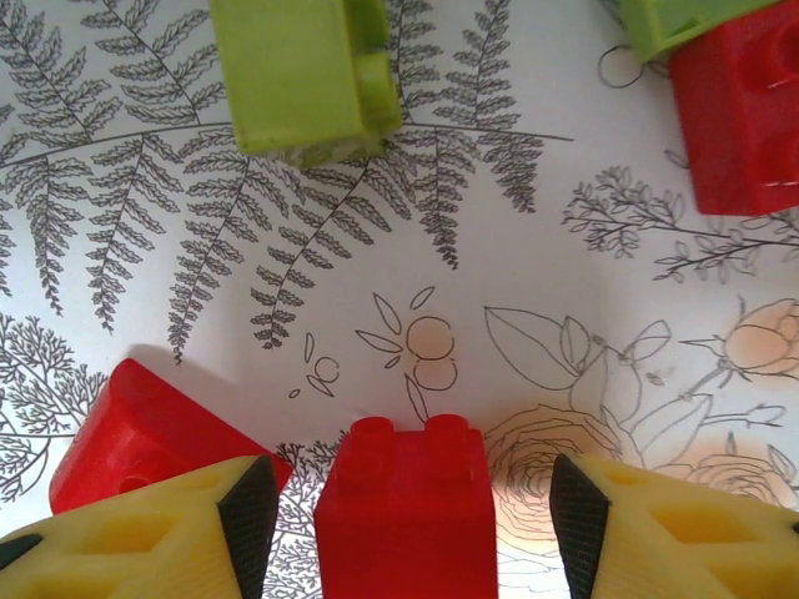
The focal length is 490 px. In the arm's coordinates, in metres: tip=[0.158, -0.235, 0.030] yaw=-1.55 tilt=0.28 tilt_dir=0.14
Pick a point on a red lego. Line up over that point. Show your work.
Red lego: pixel (403, 517)
Going straight down, the gripper lands at: (413, 478)
Offset right in the image ≈ -0.001 m
Offset up in the image ≈ 0.000 m
Image right, in the arm's axes = (cos(yaw), sin(yaw)) = (cos(-1.55), sin(-1.55)) = (0.021, -1.000)
Image up, in the arm's axes = (-sin(yaw), cos(yaw)) = (1.000, 0.021)
Move = offset right × image right + offset up × image up = -0.001 × (0.021, -1.000) + 0.000 × (1.000, 0.021) = (0.000, 0.001) m
New position = tip + move = (0.158, -0.235) + (0.000, 0.001) = (0.158, -0.234) m
Length of the move = √(0.000² + 0.001²) = 0.001 m
Lined up already (within 0.02 m)? 0.001 < 0.02, so yes
